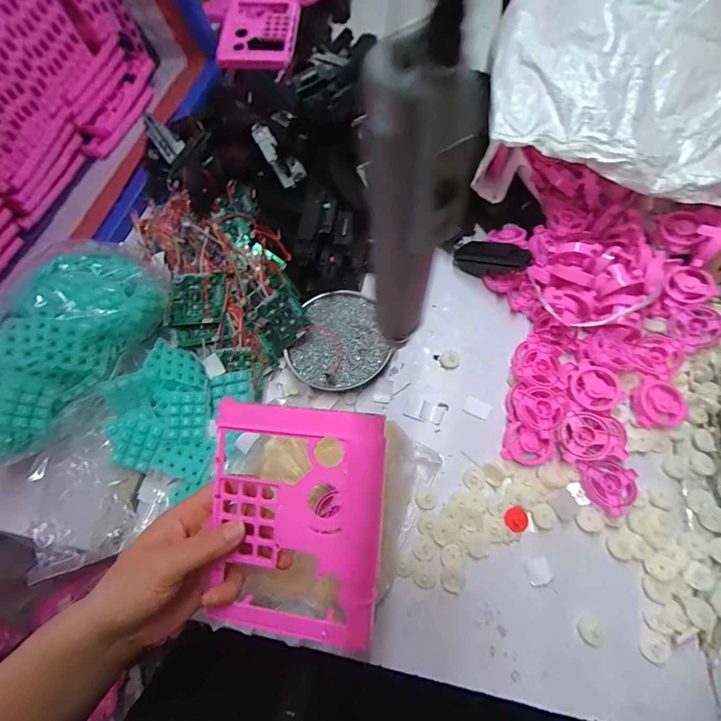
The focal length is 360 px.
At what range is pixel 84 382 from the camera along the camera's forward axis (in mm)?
410

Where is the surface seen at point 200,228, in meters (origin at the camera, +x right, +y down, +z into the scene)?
(-0.216, -0.178, 0.492)

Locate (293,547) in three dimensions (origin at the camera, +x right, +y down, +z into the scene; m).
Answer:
(-0.048, 0.134, 0.262)

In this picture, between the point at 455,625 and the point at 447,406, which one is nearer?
the point at 455,625

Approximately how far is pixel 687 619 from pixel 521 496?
15.7 centimetres

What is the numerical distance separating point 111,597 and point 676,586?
465mm

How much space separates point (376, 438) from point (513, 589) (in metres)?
0.23

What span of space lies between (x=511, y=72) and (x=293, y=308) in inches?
15.03

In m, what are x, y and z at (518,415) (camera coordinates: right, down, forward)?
(0.169, 0.059, 0.391)

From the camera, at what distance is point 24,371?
15.05 inches

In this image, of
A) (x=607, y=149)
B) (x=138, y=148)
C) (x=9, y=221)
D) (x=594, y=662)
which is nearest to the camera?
(x=594, y=662)

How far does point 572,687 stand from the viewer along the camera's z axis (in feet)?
1.04

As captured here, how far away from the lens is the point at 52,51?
0.56 meters

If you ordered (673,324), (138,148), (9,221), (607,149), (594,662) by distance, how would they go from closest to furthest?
(594,662)
(607,149)
(673,324)
(9,221)
(138,148)

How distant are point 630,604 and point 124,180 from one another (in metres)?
0.87

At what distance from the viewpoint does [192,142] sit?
561 millimetres

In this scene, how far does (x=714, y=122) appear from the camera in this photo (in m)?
0.38

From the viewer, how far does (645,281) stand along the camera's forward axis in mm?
399

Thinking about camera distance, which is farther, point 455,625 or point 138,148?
point 138,148

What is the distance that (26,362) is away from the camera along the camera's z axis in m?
0.38

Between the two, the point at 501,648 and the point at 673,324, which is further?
the point at 673,324

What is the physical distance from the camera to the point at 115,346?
42.9 centimetres
